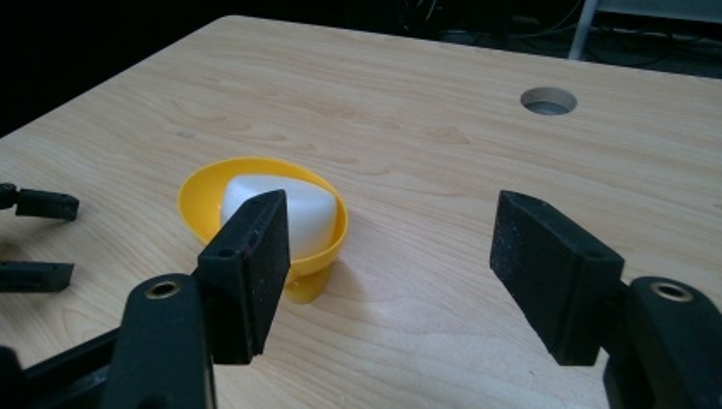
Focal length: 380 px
The bowl at (203, 195) or the white block at (301, 208), which one's closer?
Answer:
the white block
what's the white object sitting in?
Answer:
a yellow bowl
Find the depth of the spot at pixel (67, 215). Report lengths in mm.
Answer:
~324mm
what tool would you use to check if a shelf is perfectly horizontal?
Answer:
a spirit level
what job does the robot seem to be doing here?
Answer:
moving a white object into or out of a bowl
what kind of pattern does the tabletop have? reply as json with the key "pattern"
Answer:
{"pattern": "wood grain"}
How far from the camera would you say the spot at pixel (447, 289) is? Report lengths in mm.
Answer:
~235mm
